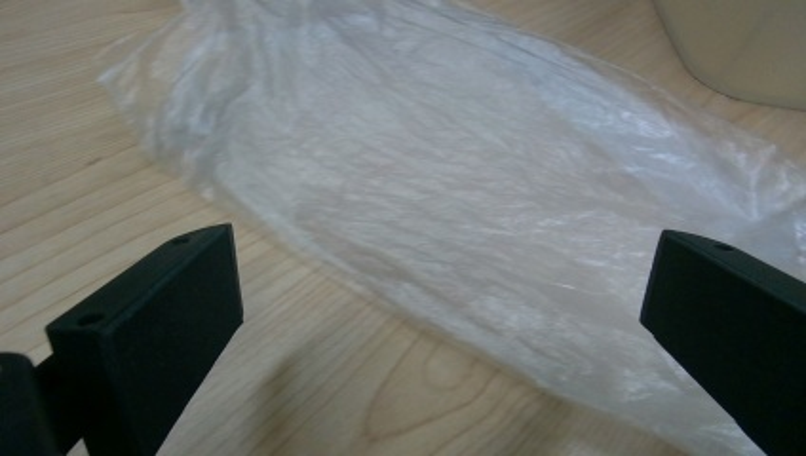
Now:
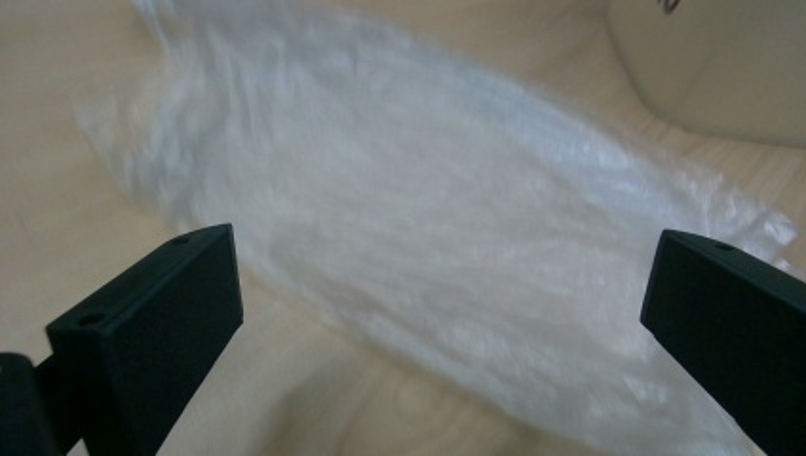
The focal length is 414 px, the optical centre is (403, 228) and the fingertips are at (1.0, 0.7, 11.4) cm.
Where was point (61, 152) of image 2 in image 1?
[82, 108]
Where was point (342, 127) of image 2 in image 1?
[369, 88]
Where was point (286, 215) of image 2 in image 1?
[310, 177]
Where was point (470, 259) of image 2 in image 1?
[503, 227]
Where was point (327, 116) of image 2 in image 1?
[353, 77]
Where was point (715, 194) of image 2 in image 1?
[766, 166]
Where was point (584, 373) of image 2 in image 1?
[621, 346]
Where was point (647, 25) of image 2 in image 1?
out of view
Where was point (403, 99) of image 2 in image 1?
[433, 60]
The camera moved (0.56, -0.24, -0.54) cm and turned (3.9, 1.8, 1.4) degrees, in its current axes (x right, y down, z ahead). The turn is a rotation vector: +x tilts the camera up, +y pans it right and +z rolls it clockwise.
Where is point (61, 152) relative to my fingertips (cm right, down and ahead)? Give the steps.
Same point in image 1: (82, 108)
Lens distortion: small
Corrected for the turn = (82, 108) rotated by (-3.9, -1.8, -1.4) degrees = (64, 143)
Disparity in y = 143 - 152 = -9 px, too small to triangulate
Estimated depth ≈ 16.5 cm
Right of the camera ≈ -13.8 cm
Down from the camera ≈ -3.1 cm
Offset = (right, down, depth) - fingertips = (-13.8, -3.1, 16.5) - (1.0, 0.7, 11.4) = (-14.8, -3.8, 5.1) cm
Between the fingers? no
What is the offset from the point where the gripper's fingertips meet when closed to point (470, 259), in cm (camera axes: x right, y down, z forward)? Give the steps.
Same point in image 1: (503, 227)
Lens distortion: small
Corrected for the turn = (503, 227) rotated by (-3.9, -1.8, -1.4) degrees = (490, 253)
Disparity in x = 490 - 470 = 20 px
Pixels from centre = 490 - 403 = 87 px
Depth = (focal length · move right - pixels from centre · move ahead) / disparity = (414 · 0.56 - 87 · (-0.54)) / 20 = (231.84 - (-46.98)) / 20 = 278.82 / 20 = 13.9 cm
Right of the camera = (x - centre x) · depth / focal length = (470 - 403) · 13.9 / 414 = 2.2 cm
Down from the camera = (y - centre y) · depth / focal length = (259 - 228) · 13.9 / 414 = 1.0 cm
Offset = (right, down, depth) - fingertips = (2.2, 1.0, 13.9) - (1.0, 0.7, 11.4) = (1.2, 0.3, 2.5) cm
Between the fingers? no
